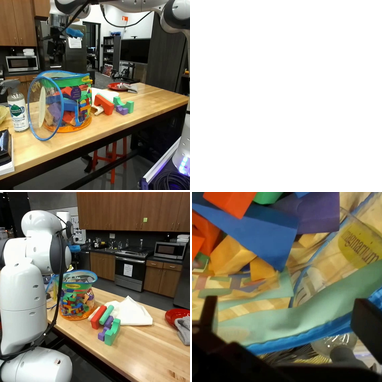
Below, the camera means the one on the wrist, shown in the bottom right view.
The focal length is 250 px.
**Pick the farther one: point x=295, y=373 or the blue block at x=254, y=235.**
The blue block at x=254, y=235 is deeper.

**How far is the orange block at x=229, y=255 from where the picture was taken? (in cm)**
The camera is 34.3 cm from the orange block at x=229, y=255.

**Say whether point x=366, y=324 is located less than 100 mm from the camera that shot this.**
nope

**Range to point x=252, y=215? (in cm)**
Point x=252, y=215 sits about 29.7 cm away.

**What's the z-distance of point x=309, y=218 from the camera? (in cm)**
Depth: 32.8 cm.

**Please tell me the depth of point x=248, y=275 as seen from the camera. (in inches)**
Close to 14.2 in.

